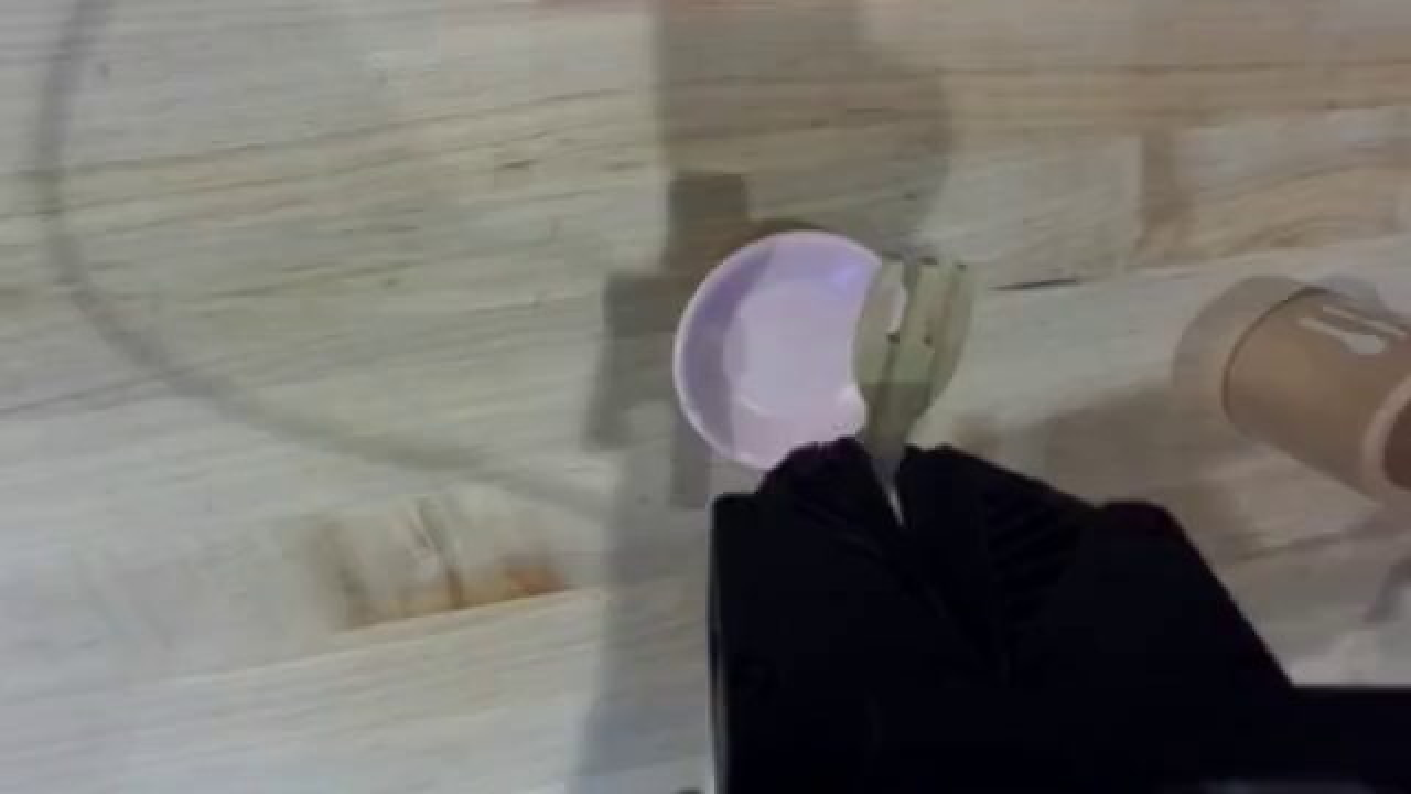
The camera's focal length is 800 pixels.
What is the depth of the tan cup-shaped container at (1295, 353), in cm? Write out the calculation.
True size ≈ 5.8 cm
Opposite edges: (1280, 448), (1353, 300)
Apparent size = √((1353 - 1280)² + (448 - 300)²) = 165 px
Depth = focal length · true size / apparent size = 800 · 5.8 / 165 = 28.1 cm
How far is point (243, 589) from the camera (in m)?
0.262
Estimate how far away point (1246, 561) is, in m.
0.342
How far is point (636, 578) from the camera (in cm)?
28.9
